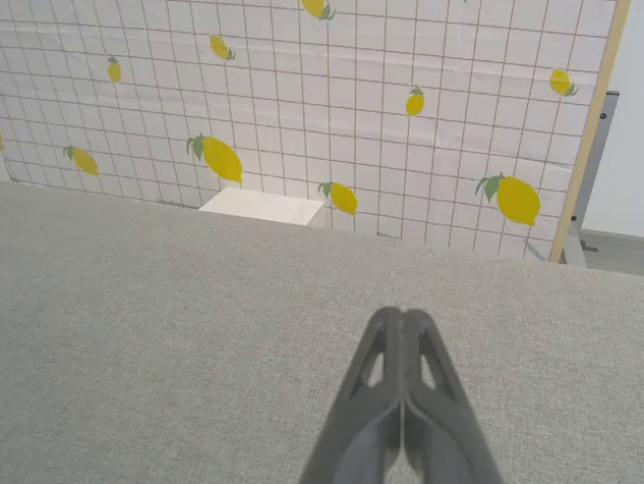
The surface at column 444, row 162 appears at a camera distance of 90cm.
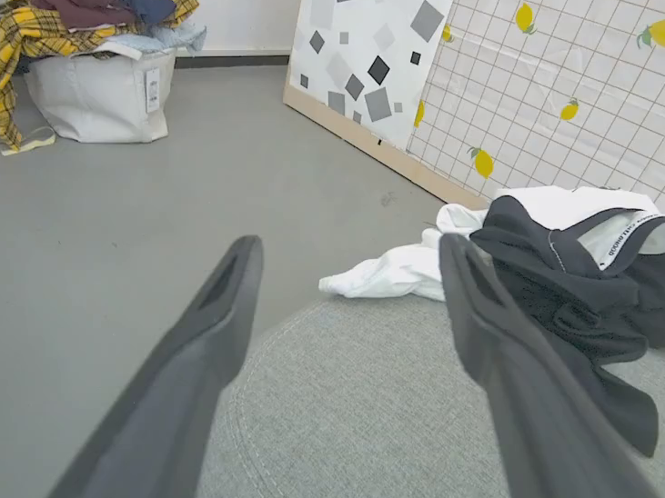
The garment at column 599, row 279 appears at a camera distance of 32cm.
